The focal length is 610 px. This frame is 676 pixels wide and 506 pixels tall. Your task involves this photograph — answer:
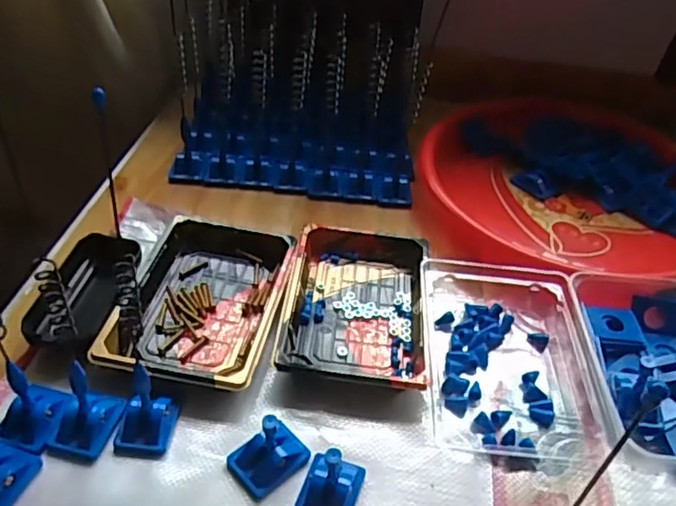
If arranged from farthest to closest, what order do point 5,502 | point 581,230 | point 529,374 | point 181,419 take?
point 581,230, point 529,374, point 181,419, point 5,502

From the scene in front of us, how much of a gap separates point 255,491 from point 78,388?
12.5 cm

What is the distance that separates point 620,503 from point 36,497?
1.164 feet

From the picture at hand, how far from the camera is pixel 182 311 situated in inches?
18.68

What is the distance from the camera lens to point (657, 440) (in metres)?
0.411

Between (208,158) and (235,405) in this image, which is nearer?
(235,405)

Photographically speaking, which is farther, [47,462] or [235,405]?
[235,405]

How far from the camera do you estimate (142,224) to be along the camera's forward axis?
1.822 ft

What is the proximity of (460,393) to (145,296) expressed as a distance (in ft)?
0.825

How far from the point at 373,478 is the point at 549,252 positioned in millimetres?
289

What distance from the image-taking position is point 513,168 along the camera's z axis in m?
0.659

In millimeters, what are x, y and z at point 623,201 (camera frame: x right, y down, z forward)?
(289, -52, 622)

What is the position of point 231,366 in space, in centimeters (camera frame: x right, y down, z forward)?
(-7.7, 8.2, 44.4)

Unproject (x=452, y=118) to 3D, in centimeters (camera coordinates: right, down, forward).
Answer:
(12.0, -14.1, 64.5)

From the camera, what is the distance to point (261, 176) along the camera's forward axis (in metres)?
0.620

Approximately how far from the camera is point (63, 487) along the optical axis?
1.203 feet

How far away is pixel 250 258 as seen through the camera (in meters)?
0.528

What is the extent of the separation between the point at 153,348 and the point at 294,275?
12.0cm

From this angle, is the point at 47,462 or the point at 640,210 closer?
the point at 47,462

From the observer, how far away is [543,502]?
1.249ft

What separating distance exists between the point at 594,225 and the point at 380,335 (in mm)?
269

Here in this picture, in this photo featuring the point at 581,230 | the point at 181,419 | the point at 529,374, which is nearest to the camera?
the point at 181,419

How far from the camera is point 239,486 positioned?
0.374 metres
